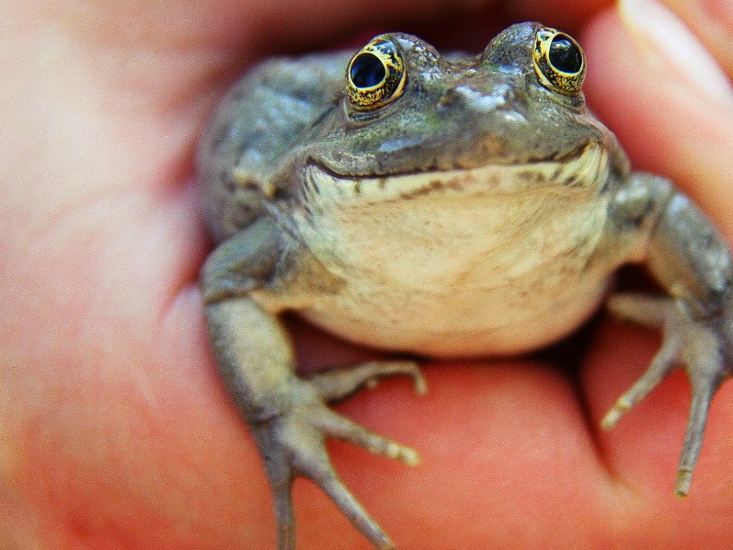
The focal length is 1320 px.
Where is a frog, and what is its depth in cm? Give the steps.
Location: (443, 243)
Edges: (210, 229), (730, 256)
Span in pixels = √((730 - 210)² + (256 - 229)²) = 521 px
Physical span ≈ 3.9 cm
Depth = focal length · physical span / span in pixels = 1320 · 3.9 / 521 = 9.9 cm
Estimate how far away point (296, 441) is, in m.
0.10
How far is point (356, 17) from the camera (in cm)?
11.9
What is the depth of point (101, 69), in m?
0.11
